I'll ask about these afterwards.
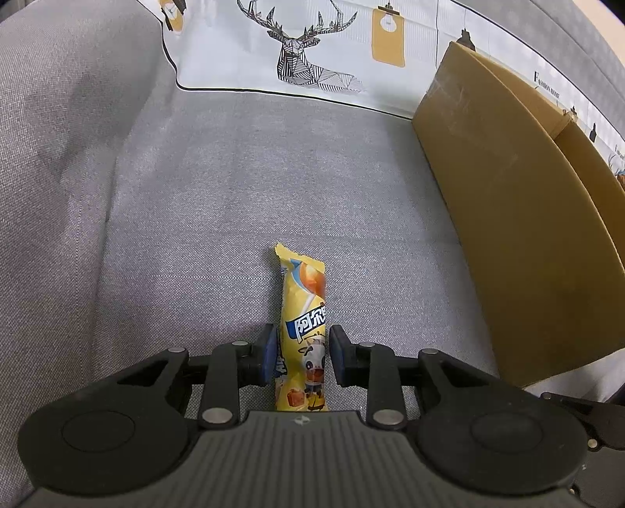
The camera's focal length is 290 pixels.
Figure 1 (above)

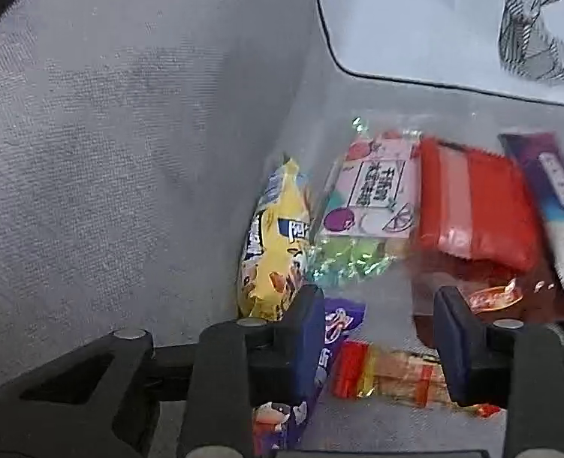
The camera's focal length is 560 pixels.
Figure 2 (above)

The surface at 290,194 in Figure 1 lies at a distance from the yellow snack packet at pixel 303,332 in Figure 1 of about 129mm.
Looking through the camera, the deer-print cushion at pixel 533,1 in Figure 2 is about 424mm away.
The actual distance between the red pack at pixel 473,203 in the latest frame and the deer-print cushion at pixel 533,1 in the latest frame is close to 273mm.
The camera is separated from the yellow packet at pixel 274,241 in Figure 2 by 272mm.
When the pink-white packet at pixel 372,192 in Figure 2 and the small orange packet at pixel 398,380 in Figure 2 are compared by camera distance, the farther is the pink-white packet.
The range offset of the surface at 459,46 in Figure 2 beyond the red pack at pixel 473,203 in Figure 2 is 151mm.
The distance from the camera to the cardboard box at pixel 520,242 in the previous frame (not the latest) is 180mm.
